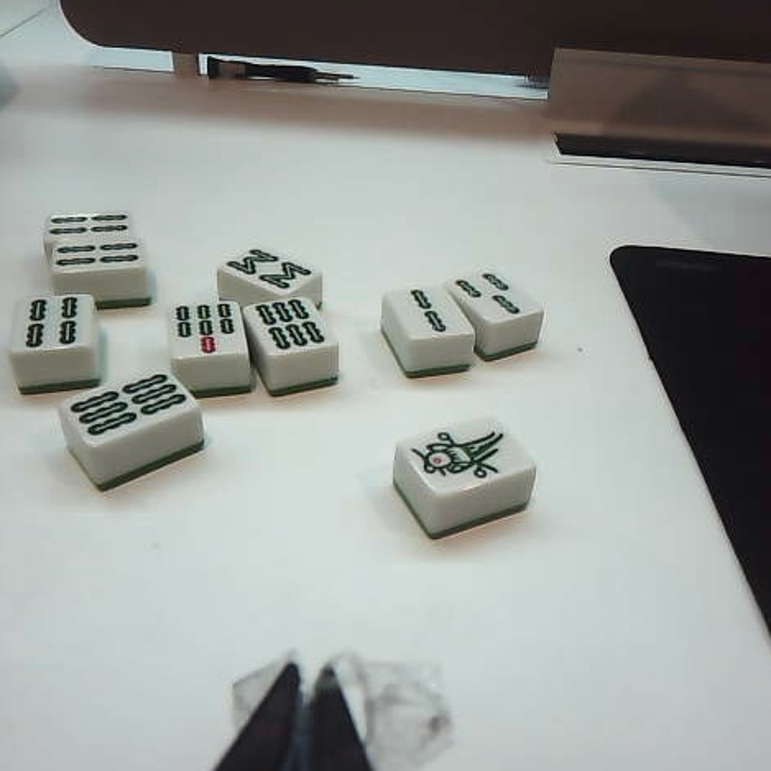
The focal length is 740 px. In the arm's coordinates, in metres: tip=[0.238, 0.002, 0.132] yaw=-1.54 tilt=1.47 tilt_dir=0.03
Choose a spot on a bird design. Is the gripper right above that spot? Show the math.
Bird design: at (441, 461)
Spot straight below the gripper: below the image
Error right in the image ≈ 0.032 m
Error up in the image ≈ 0.151 m
Image right, in the arm's axes = (cos(yaw), sin(yaw)) = (cos(-1.54), sin(-1.54)) = (0.031, -1.000)
Image up, in the arm's axes = (-sin(yaw), cos(yaw)) = (1.000, 0.031)
Move = error right × image right + error up × image up = 0.032 × (0.031, -1.000) + 0.151 × (1.000, 0.031) = (0.152, -0.027) m
Goal = tip + move = (0.238, 0.002) + (0.152, -0.027) = (0.390, -0.025) m
Distance to move = √(0.152² + (-0.027)²) = 0.154 m
Lined up (within 0.02 m)? 0.154 ≥ 0.02, so no
